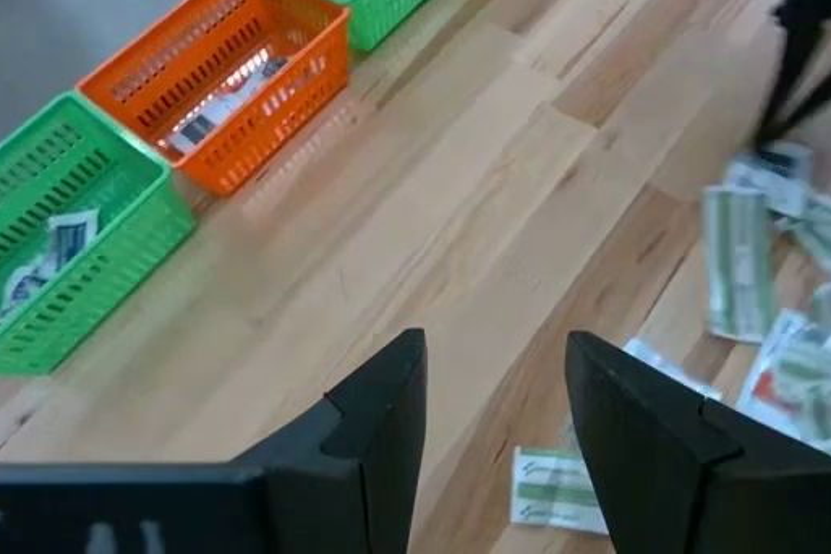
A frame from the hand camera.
Operator: Sweeping left in the camera image, does the gripper travel toward or away from the white packet at pixel (736, 219)?
[A] toward [B] away from
Robot: B
Operator: From the camera's view, to sweep the white packet at pixel (736, 219) away from the gripper, do you sweep to the left?
[A] no [B] yes
Robot: A
